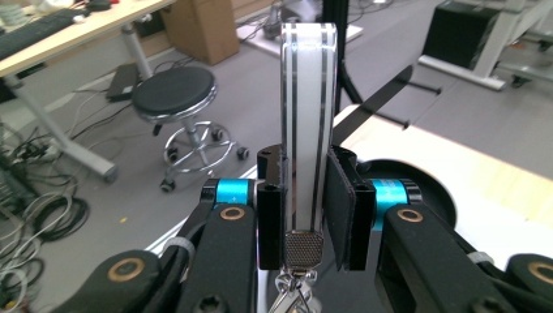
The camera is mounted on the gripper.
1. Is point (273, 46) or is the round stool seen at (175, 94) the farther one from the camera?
Point (273, 46)
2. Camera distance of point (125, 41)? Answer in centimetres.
150.1 cm
